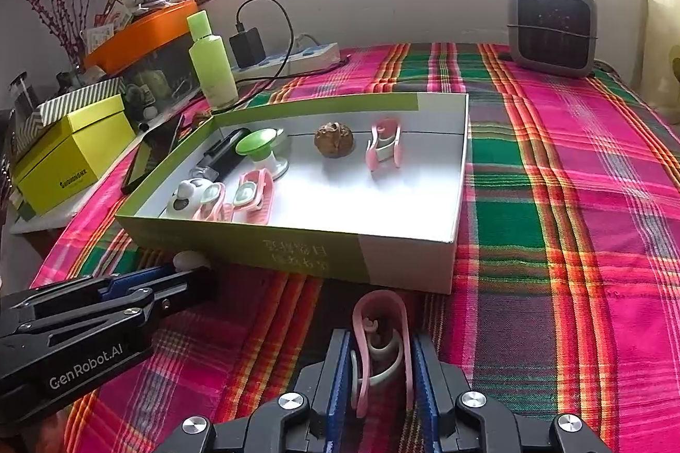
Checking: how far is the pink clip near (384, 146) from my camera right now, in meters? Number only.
0.207
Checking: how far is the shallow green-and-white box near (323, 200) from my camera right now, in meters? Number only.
0.200
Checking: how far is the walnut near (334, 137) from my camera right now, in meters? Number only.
0.214
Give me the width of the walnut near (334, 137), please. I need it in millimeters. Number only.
29
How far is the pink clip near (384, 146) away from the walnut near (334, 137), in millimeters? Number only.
37
